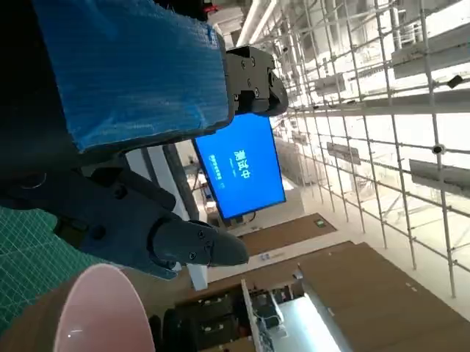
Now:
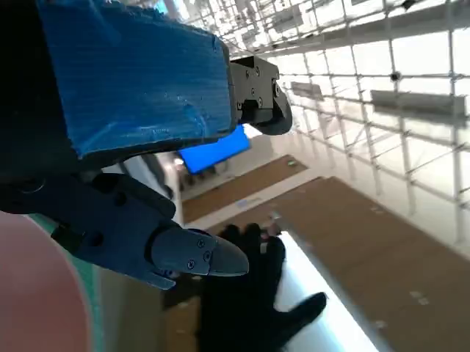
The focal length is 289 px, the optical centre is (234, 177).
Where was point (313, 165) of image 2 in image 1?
[342, 228]
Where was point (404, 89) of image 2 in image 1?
[447, 163]
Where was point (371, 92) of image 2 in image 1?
[411, 161]
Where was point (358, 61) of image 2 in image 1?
[399, 131]
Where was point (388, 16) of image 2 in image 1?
[432, 91]
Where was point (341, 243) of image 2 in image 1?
[369, 317]
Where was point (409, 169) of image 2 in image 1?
[450, 247]
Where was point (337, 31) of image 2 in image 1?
[379, 100]
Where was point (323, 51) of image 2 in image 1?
[363, 117]
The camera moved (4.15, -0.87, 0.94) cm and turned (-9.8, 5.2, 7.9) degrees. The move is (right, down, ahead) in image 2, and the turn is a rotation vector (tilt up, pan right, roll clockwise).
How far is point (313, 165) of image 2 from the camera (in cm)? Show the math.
Match in image 1: (342, 228)
Lens distortion: small
Corrected for the turn = (342, 228) rotated by (9.8, -5.2, -7.9) degrees = (314, 165)
Disparity in x = 314 - 313 = 1 px, too small to triangulate
Depth by eye: about 427.6 cm
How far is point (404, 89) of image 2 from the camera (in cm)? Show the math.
Match in image 1: (447, 163)
Lens distortion: small
Corrected for the turn = (447, 163) rotated by (9.8, -5.2, -7.9) degrees = (408, 88)
Disparity in x = 408 - 404 = 4 px, too small to triangulate
Depth by eye: about 280.6 cm
